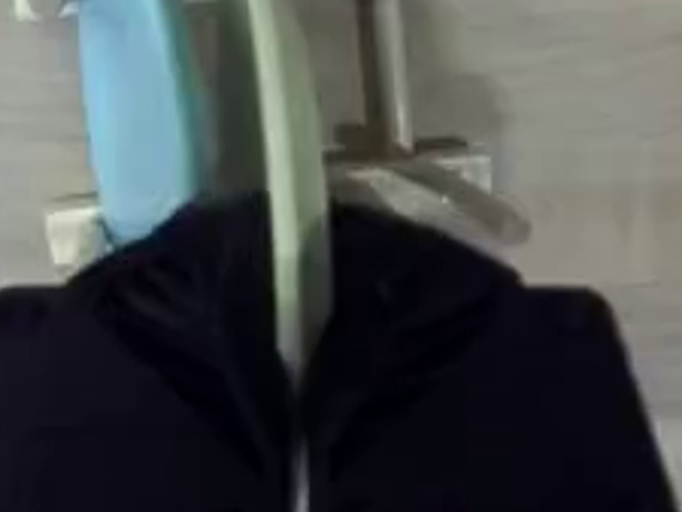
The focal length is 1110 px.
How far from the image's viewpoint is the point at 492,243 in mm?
342

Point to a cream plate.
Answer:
(274, 107)

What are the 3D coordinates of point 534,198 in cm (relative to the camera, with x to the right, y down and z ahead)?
(5.9, -1.8, 34.1)

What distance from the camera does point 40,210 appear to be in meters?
0.312

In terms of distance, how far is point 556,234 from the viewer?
0.345 meters

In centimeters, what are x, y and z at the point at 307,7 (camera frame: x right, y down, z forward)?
(-1.0, -7.1, 31.1)

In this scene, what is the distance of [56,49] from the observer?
0.301 meters

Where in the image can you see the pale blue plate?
(137, 92)

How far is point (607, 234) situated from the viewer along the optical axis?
1.143 feet

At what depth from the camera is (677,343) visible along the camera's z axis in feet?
1.191

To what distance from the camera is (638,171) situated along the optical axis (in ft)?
1.131

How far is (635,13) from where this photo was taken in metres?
0.331
